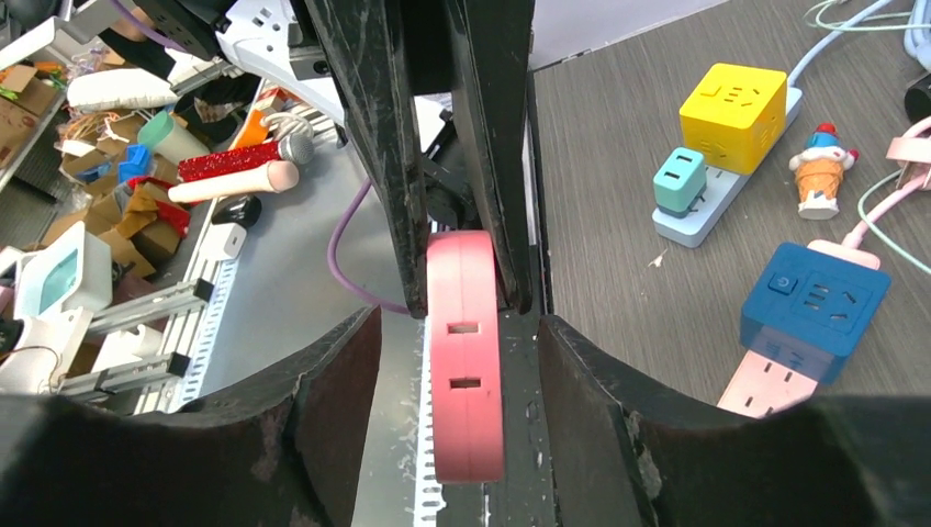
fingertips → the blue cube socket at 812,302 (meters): 0.247
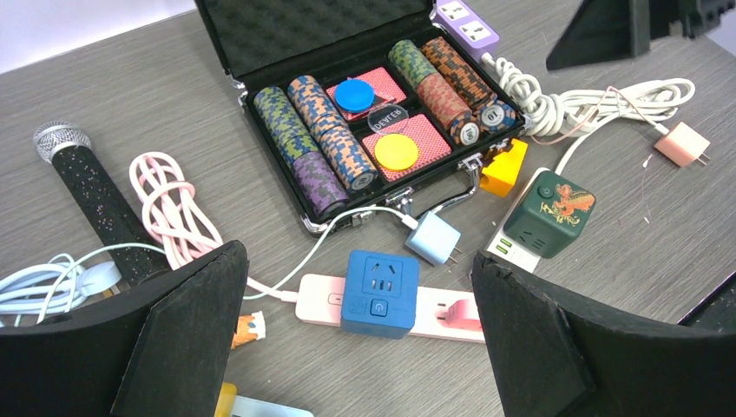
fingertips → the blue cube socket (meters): 0.163
